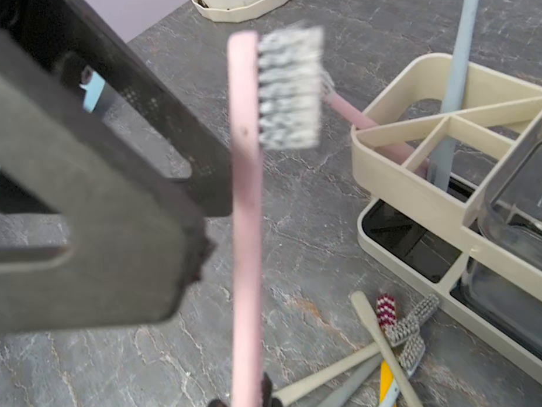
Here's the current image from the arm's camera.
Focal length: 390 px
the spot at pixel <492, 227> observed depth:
0.194 m
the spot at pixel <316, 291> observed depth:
0.298 m
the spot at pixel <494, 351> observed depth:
0.256 m
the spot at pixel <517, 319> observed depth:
0.242 m
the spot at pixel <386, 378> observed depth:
0.256 m
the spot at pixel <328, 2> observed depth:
0.479 m
